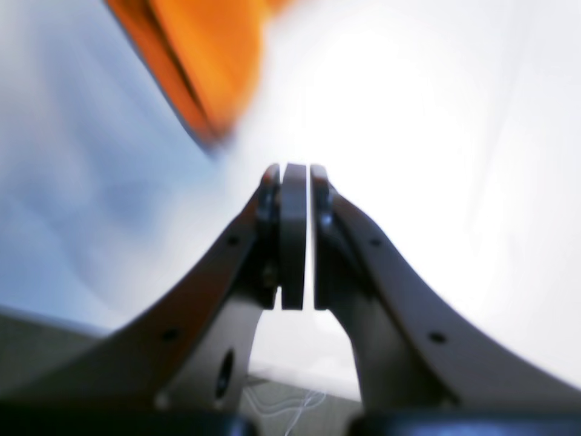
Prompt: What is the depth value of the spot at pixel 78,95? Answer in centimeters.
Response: 20.7 cm

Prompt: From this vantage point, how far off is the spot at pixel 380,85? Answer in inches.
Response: 8.0 in

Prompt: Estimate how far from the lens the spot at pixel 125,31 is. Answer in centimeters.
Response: 20.0 cm

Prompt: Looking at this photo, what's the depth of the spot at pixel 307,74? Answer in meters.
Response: 0.204 m

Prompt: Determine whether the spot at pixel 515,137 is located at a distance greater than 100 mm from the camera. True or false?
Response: True

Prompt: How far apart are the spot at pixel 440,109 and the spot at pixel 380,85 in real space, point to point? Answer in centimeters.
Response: 4.1 cm

